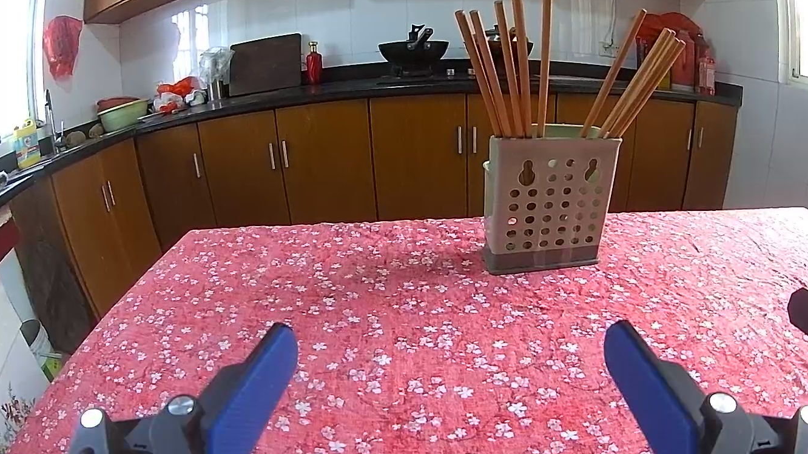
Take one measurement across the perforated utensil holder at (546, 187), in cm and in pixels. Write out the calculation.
True size ≈ 15.4 cm
Edge pixels: (552, 268), (553, 124)
Size in the image = √((553 − 552)² + (268 − 124)²) = 144 px
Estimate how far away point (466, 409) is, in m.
0.225
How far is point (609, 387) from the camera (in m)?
0.233
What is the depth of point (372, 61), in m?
1.779
